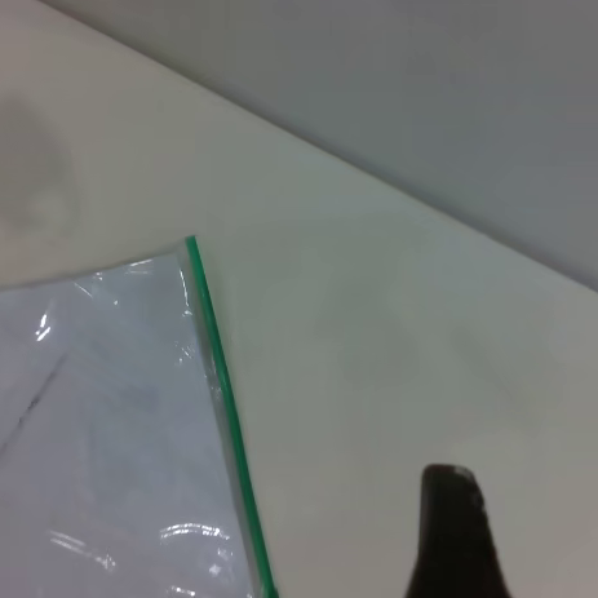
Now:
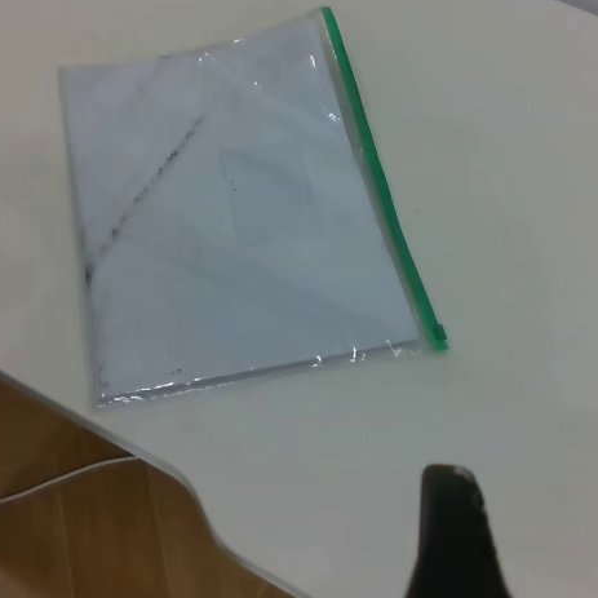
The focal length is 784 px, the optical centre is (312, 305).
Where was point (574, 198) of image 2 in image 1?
[407, 440]
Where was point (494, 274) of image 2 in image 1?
[328, 528]
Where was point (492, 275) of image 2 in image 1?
[327, 530]
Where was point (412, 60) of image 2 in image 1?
[272, 284]
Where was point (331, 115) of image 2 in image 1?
[189, 349]
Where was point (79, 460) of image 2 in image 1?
out of view
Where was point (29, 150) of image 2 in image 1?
out of view
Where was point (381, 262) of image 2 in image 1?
[226, 520]
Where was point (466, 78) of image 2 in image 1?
[321, 304]
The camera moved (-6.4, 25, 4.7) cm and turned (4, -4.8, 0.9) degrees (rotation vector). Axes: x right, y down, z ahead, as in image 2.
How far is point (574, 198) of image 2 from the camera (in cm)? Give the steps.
Same point in image 1: (407, 440)
Lens distortion: small
Corrected for the turn = (407, 440) rotated by (-4, 4.8, -0.9) degrees = (479, 497)
Shift in y = 497 - 198 = 299 px
Pixels from centre = 497 - 305 = 192 px
Depth = (focal length * move down - pixels from centre * move ahead) / shift = (784 * 25 - 192 * 4.7) / 299 = (19600 - 902.4) / 299 = 18697.6 / 299 = 62.5 cm
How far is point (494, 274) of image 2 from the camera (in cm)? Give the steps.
Same point in image 1: (328, 528)
Lens distortion: small
Corrected for the turn = (328, 528) rotated by (-4, 4.8, -0.9) degrees = (399, 589)
Shift in y = 589 - 274 = 315 px
Pixels from centre = 589 - 305 = 284 px
Depth = (focal length * move down - pixels from centre * move ahead) / shift = (784 * 25 - 284 * 4.7) / 315 = (19600 - 1334.8) / 315 = 18265.2 / 315 = 58.0 cm
